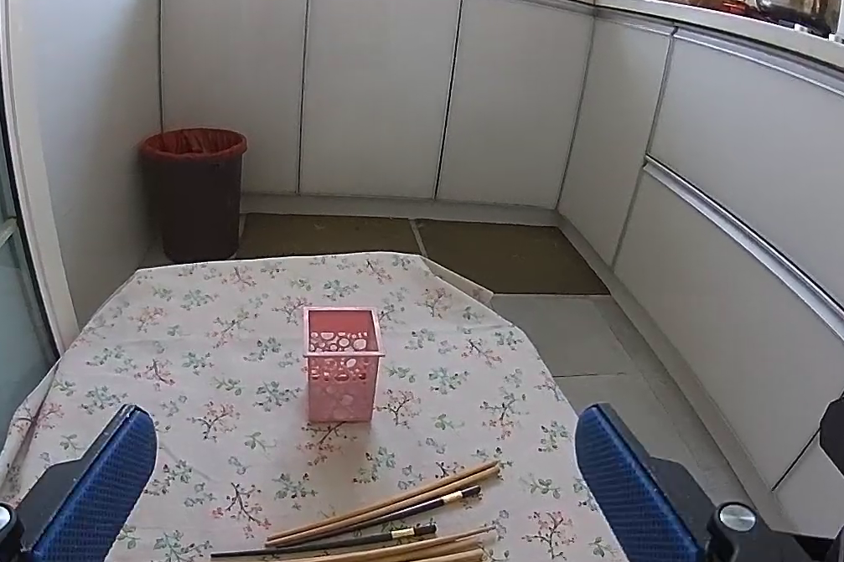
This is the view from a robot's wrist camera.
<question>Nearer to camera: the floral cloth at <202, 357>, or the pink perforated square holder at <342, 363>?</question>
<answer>the pink perforated square holder</answer>
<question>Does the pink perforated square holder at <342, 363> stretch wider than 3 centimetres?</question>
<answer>yes</answer>
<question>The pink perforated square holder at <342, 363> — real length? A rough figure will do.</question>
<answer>12 centimetres</answer>
